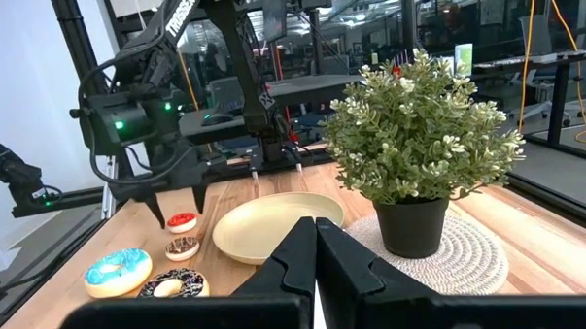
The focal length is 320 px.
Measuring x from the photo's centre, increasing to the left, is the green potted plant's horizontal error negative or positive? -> Negative
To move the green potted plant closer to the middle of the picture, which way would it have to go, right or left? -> Left
